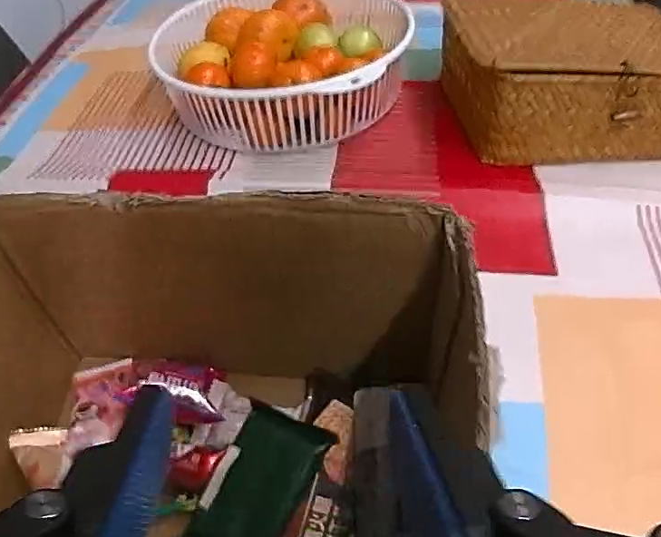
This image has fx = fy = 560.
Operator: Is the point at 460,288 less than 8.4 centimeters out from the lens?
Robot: No
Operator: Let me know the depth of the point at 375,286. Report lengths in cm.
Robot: ~25.1 centimeters
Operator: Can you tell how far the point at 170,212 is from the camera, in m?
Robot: ~0.227 meters
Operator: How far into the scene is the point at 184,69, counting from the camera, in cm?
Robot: ~50.3 centimeters
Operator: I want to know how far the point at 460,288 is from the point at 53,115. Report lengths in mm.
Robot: ~536 millimeters
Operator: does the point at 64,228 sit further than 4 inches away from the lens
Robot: Yes
